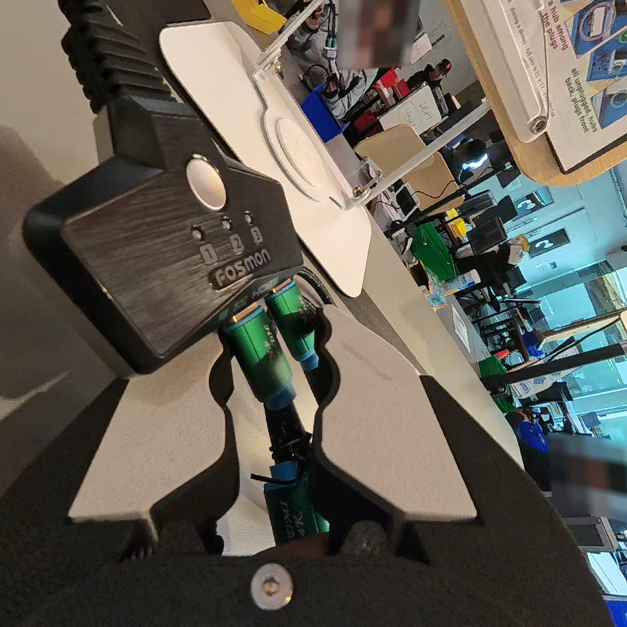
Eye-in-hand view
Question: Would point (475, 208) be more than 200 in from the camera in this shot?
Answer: No

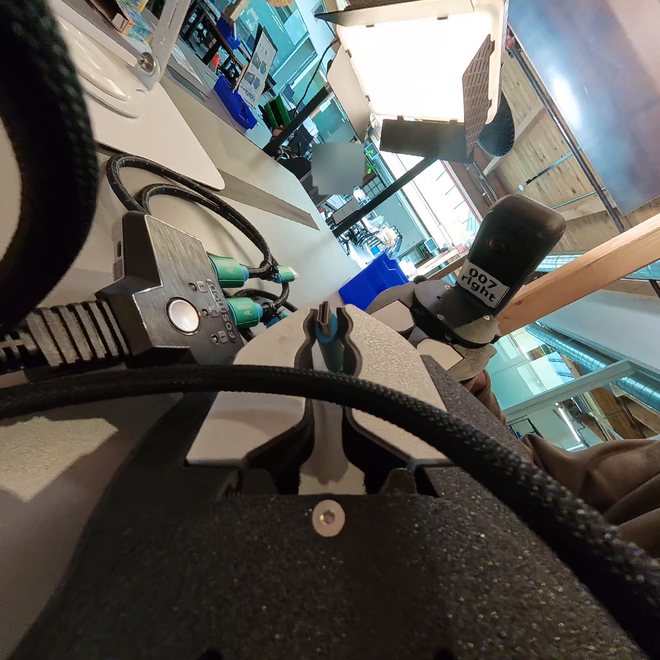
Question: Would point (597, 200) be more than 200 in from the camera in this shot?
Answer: No

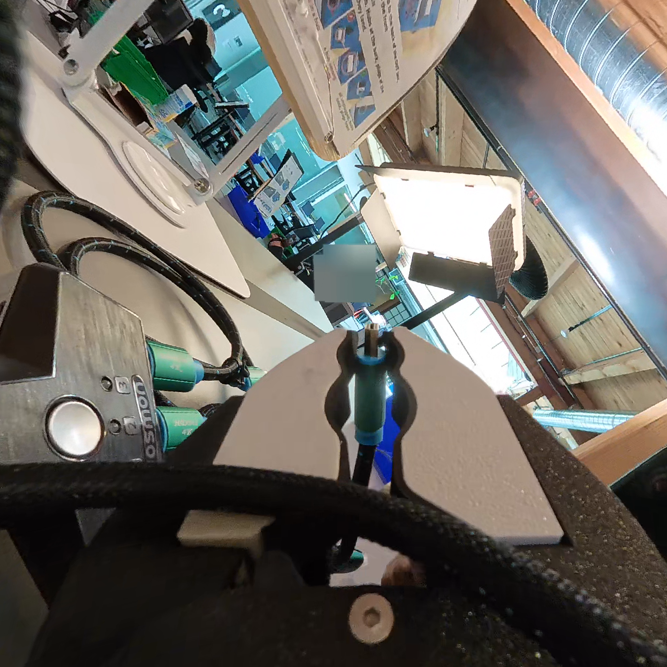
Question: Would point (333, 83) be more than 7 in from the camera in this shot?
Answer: Yes

